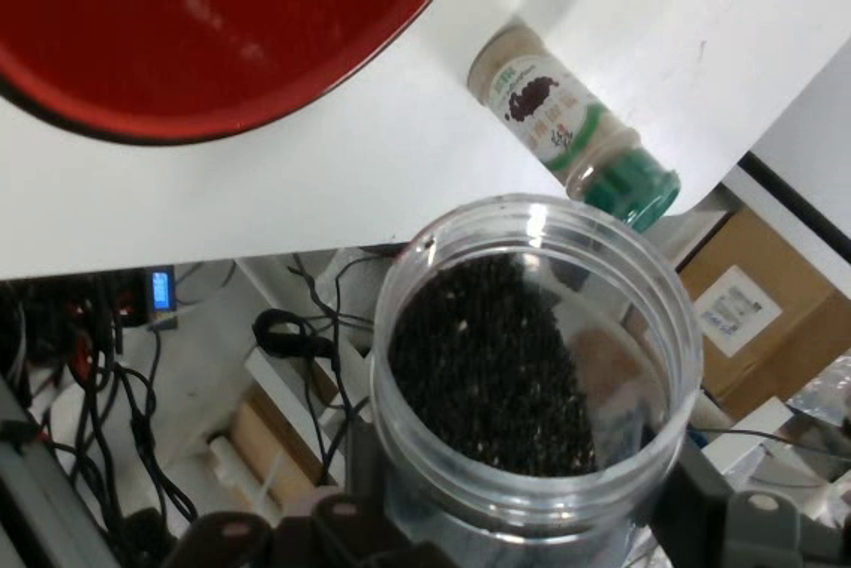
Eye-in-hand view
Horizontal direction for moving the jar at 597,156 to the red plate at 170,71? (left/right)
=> left
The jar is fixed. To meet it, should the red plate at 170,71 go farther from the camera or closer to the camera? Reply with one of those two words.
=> farther
